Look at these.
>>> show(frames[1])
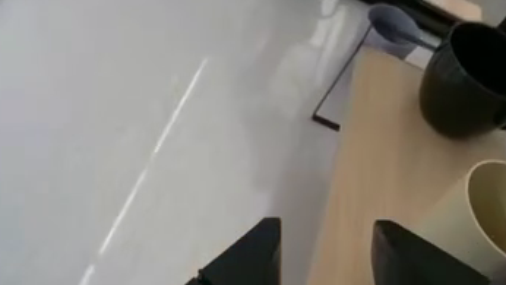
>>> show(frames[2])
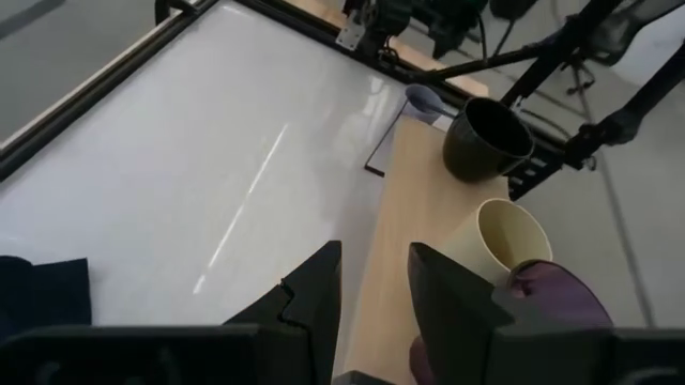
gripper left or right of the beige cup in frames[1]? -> Left
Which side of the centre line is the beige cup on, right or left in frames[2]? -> Right
